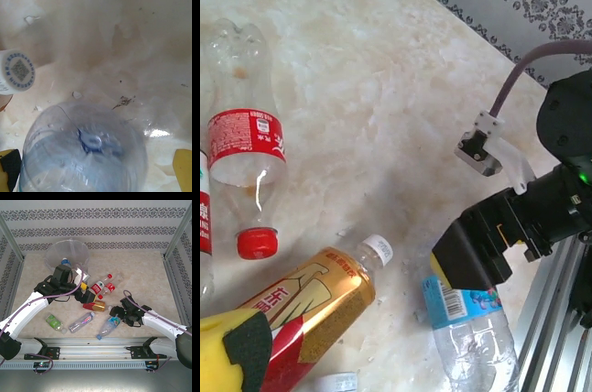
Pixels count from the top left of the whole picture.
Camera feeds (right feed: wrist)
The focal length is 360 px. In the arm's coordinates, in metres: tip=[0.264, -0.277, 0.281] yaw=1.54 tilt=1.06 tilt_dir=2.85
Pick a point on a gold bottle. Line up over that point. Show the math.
Gold bottle: pixel (310, 297)
Where the gripper would land: (321, 384)
Offset right in the image ≈ -0.023 m
Offset up in the image ≈ 0.055 m
Image right, in the arm's axes = (cos(yaw), sin(yaw)) = (cos(1.54), sin(1.54)) = (0.031, 1.000)
Image up, in the arm's axes = (-sin(yaw), cos(yaw)) = (-1.000, 0.031)
Move = offset right * image right + offset up * image up = -0.023 * (0.031, 1.000) + 0.055 * (-1.000, 0.031) = (-0.056, -0.021) m
Target = tip + move = (0.264, -0.277) + (-0.056, -0.021) = (0.208, -0.298) m
Distance to move = sqrt((-0.056)^2 + (-0.021)^2) = 0.060 m
Already lined up (within 0.02 m)? 0.060 >= 0.02, so no
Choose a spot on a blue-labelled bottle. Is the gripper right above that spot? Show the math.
Blue-labelled bottle: pixel (454, 304)
Where the gripper would land: (321, 384)
Offset right in the image ≈ 0.099 m
Offset up in the image ≈ 0.067 m
Image right, in the arm's axes = (cos(yaw), sin(yaw)) = (cos(1.54), sin(1.54)) = (0.031, 1.000)
Image up, in the arm's axes = (-sin(yaw), cos(yaw)) = (-1.000, 0.031)
Move = offset right * image right + offset up * image up = 0.099 * (0.031, 1.000) + 0.067 * (-1.000, 0.031) = (-0.064, 0.101) m
Target = tip + move = (0.264, -0.277) + (-0.064, 0.101) = (0.200, -0.176) m
Distance to move = sqrt((-0.064)^2 + 0.101^2) = 0.120 m
Lined up (within 0.02 m)? 0.120 >= 0.02, so no
